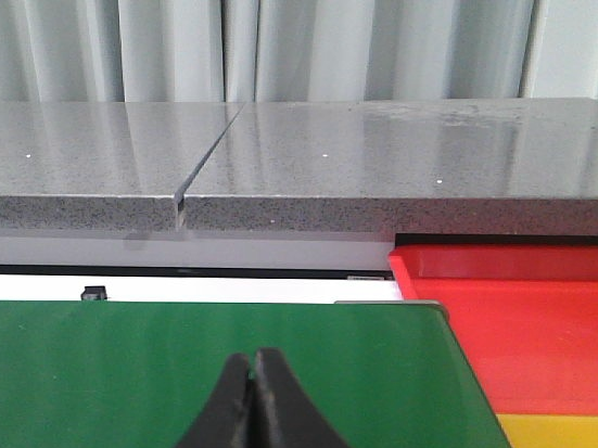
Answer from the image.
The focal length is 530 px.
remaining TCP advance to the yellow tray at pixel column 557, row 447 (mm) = 170
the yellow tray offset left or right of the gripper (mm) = right 185
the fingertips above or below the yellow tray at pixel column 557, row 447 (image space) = above
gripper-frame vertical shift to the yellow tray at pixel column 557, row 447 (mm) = down 160
